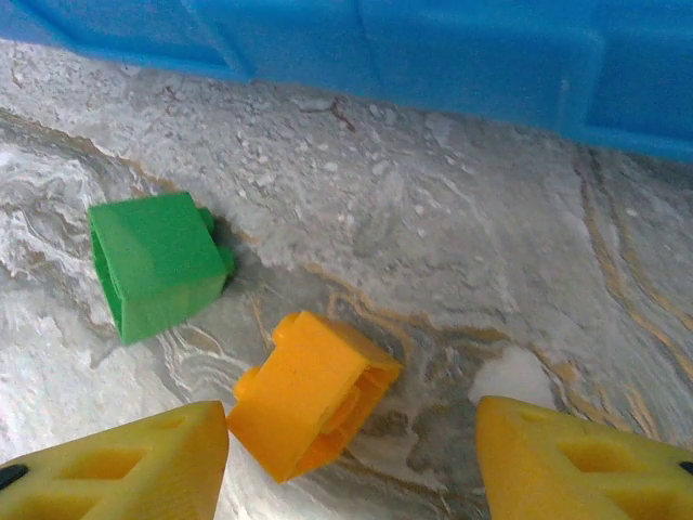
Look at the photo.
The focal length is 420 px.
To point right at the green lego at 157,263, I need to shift 2.1 inches to the left and 0.9 inches up.
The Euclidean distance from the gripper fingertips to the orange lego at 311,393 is 0.4 inches.
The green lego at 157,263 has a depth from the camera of 4.5 inches.
